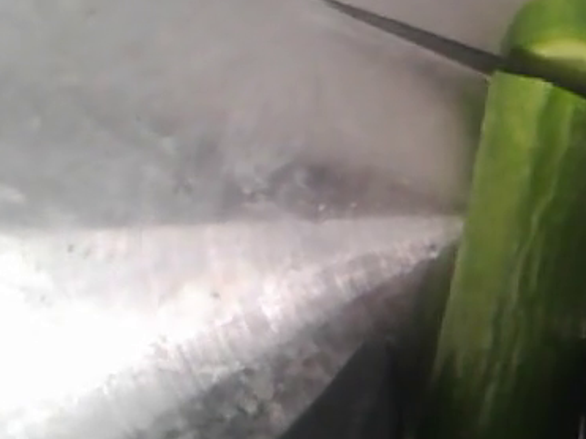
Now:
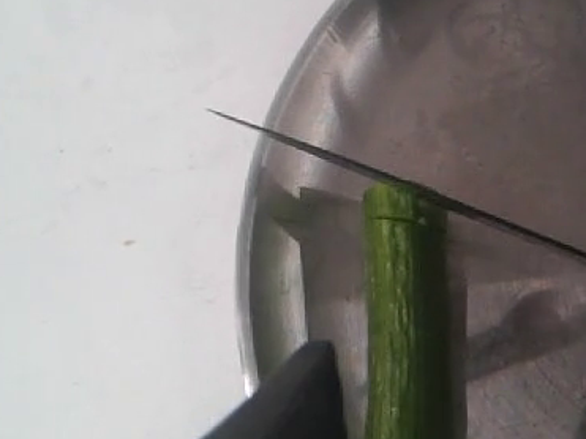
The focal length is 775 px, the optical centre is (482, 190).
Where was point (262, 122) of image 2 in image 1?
out of view
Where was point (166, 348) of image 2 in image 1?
out of view
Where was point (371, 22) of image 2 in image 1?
out of view
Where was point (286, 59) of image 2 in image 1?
out of view
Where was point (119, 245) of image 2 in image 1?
out of view
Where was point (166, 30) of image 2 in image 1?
out of view
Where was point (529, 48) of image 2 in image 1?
out of view
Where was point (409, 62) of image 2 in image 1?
out of view
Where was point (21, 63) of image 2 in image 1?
out of view
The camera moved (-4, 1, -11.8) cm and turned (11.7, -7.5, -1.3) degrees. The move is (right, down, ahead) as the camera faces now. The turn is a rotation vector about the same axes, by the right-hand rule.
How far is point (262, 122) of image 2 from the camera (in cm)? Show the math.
In image 1: out of view, so can't triangulate
Depth by eye ≈ 24.9 cm
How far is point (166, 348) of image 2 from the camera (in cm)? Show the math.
In image 1: out of view, so can't triangulate
Depth by eye ≈ 23.3 cm
